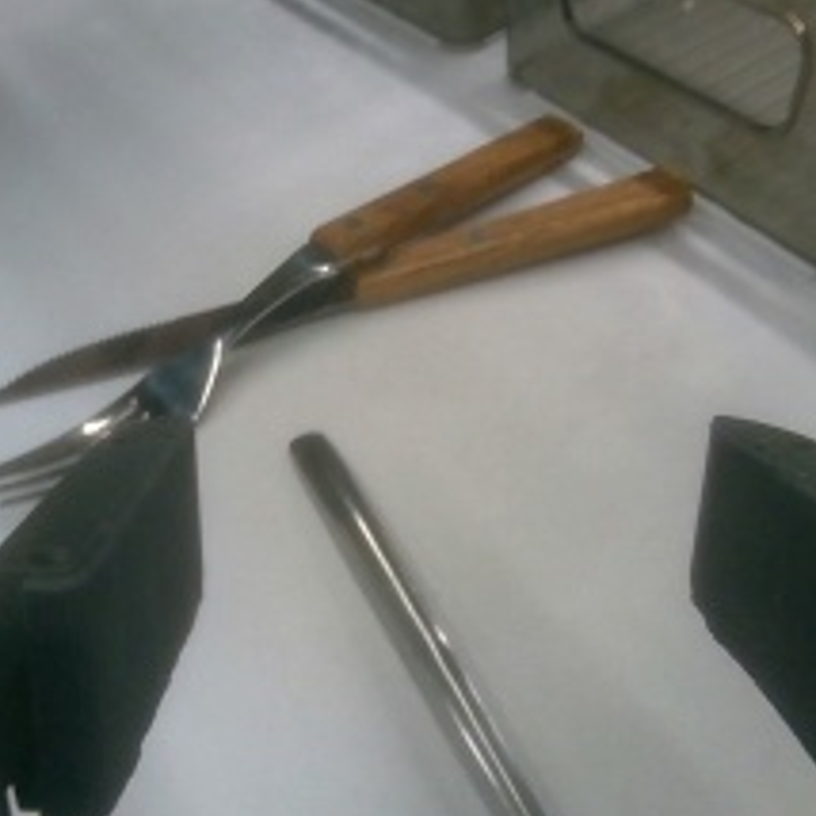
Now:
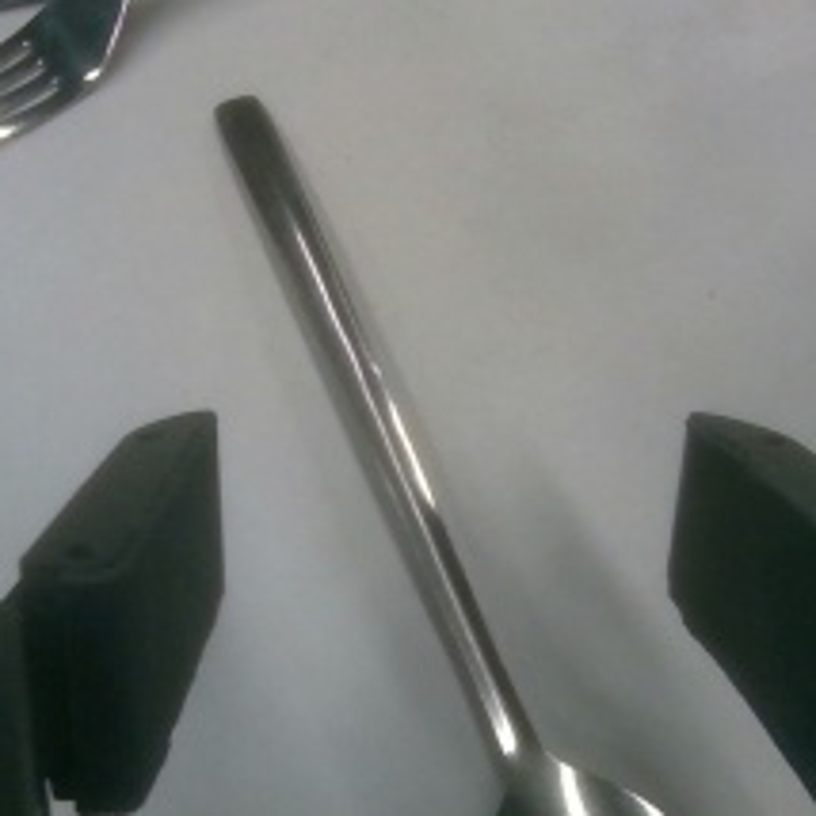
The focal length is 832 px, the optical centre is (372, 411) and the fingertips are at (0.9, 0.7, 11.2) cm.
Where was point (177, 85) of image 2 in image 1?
[258, 427]
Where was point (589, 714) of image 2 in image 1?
out of view
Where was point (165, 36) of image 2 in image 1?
[247, 391]
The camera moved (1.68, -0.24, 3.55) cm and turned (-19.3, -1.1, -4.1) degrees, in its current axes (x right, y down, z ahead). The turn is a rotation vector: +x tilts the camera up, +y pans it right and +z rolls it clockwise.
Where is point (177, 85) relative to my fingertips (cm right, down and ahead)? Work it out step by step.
Same point in image 1: (258, 427)
Lens distortion: small
Corrected for the turn = (258, 427) rotated by (19.3, 1.1, 4.1) degrees = (278, 130)
Parallax in x = 278 - 177 = 101 px
Pixels from centre = 278 - 372 = -94 px
Depth = (focal length · move right - pixels from centre · move ahead) / parallax = (832 · 1.68 - (-94) · 3.55) / 101 = (1397.76 - (-333.7)) / 101 = 1731.46 / 101 = 17.1 cm
Right of the camera = (x - centre x) · depth / focal length = (177 - 372) · 17.1 / 832 = -4.0 cm
Down from the camera = (y - centre y) · depth / focal length = (85 - 411) · 17.1 / 832 = -6.7 cm
Offset = (right, down, depth) - fingertips = (-4.0, -6.7, 17.1) - (0.9, 0.7, 11.2) = (-4.9, -7.4, 5.9) cm
If I closed now, would that point be between the fingertips? no
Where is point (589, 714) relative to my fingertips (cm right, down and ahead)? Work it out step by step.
Same point in image 1: out of view, so can't triangulate
Estimated depth ≈ 12.4 cm
Right of the camera = (x - centre x) · depth / focal length = (589 - 372) · 12.4 / 832 = 3.2 cm
Down from the camera = (y - centre y) · depth / focal length = (714 - 411) · 12.4 / 832 = 4.5 cm
Offset = (right, down, depth) - fingertips = (3.2, 4.5, 12.4) - (0.9, 0.7, 11.2) = (2.3, 3.8, 1.2) cm
If I closed now, would that point be between the fingertips? no
